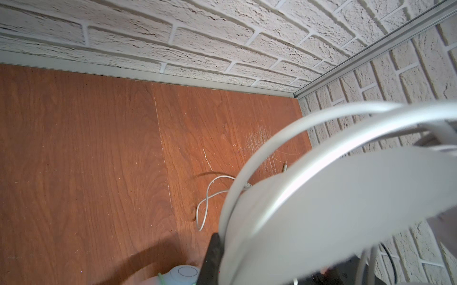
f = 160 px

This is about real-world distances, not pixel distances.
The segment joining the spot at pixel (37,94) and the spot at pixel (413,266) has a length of 999 mm.
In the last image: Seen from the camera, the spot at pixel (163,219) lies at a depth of 311 mm.
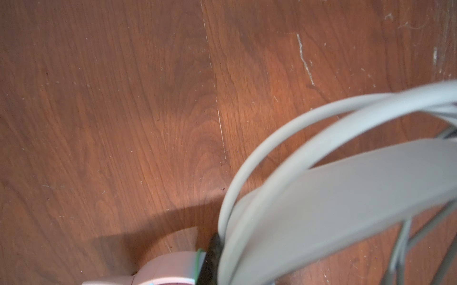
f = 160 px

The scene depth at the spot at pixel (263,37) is 167 mm.
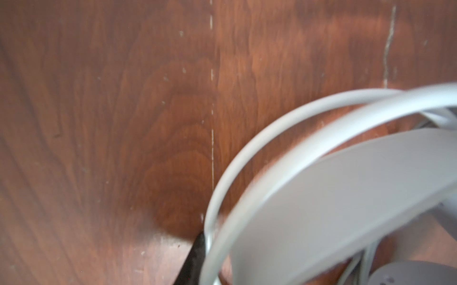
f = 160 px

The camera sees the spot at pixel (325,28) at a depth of 78 mm.
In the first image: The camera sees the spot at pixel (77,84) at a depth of 287 mm.
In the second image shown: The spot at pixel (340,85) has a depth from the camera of 176 mm.
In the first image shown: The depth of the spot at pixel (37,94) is 256 mm.
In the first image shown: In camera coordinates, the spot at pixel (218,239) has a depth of 87 mm.
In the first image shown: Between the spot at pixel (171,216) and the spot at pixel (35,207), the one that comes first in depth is the spot at pixel (35,207).
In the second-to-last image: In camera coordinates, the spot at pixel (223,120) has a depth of 177 mm.
